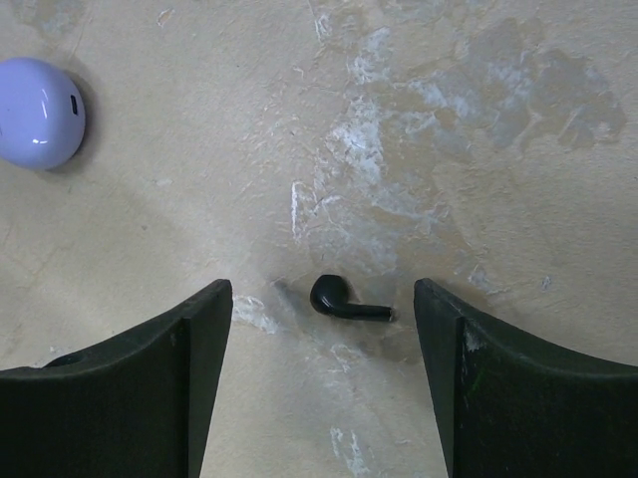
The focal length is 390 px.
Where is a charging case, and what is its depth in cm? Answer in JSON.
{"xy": [43, 119], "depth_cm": 16.7}
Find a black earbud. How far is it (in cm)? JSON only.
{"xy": [331, 291], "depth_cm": 15.9}
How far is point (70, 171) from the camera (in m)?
0.19
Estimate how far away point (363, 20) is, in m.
0.15
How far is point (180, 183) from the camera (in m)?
0.18
